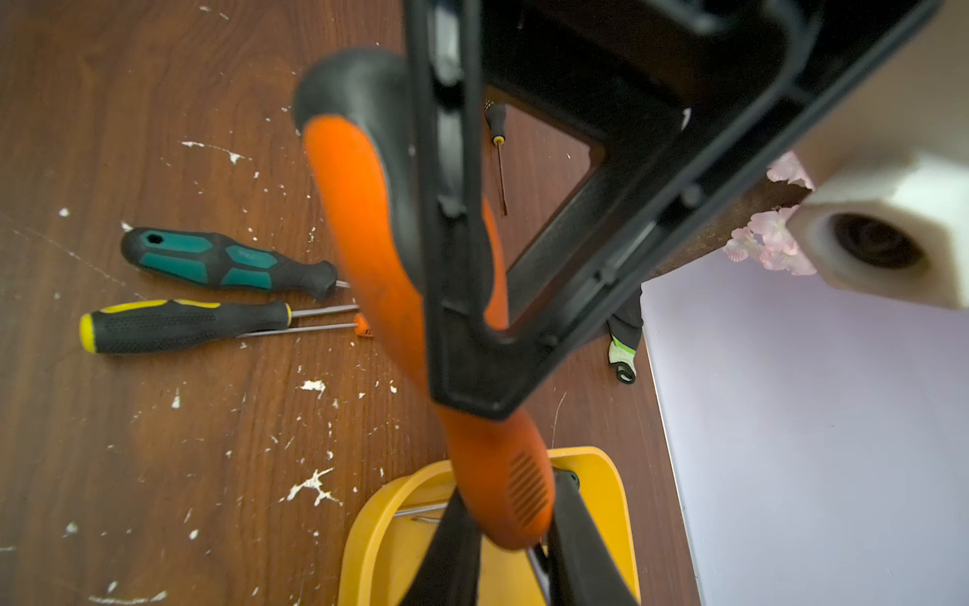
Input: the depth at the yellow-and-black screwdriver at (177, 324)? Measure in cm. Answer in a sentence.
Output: Looking through the camera, the yellow-and-black screwdriver at (177, 324) is about 18.7 cm away.
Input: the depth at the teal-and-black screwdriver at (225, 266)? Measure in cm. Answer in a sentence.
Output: Looking through the camera, the teal-and-black screwdriver at (225, 266) is about 21.1 cm away.
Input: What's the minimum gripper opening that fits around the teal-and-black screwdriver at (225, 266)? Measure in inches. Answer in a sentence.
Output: The physical width of the teal-and-black screwdriver at (225, 266) comes out to 1.2 in.
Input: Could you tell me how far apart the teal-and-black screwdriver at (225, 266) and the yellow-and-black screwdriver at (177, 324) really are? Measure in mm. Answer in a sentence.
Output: In the real scene, the teal-and-black screwdriver at (225, 266) and the yellow-and-black screwdriver at (177, 324) are separated by 41 mm, point to point.
